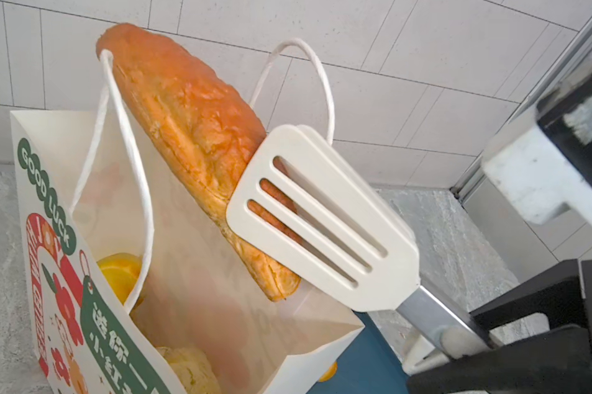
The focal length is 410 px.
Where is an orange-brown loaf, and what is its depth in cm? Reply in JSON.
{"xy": [205, 131], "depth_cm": 16.8}
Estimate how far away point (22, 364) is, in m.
0.418
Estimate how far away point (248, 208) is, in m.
0.169
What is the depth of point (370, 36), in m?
0.618
